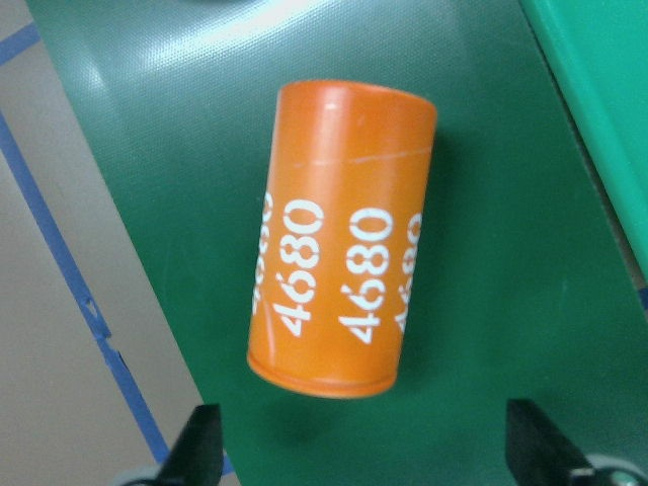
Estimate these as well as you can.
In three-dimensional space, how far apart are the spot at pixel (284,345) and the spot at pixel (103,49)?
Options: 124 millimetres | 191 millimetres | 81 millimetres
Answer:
124 millimetres
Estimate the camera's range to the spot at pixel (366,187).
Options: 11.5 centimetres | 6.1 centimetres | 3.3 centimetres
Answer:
11.5 centimetres
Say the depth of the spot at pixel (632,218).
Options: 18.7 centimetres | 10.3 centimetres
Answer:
18.7 centimetres
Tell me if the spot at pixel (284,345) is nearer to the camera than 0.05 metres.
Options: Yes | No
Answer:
No
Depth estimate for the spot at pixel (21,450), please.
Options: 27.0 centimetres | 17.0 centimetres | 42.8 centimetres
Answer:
27.0 centimetres
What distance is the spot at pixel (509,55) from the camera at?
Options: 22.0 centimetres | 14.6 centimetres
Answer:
14.6 centimetres
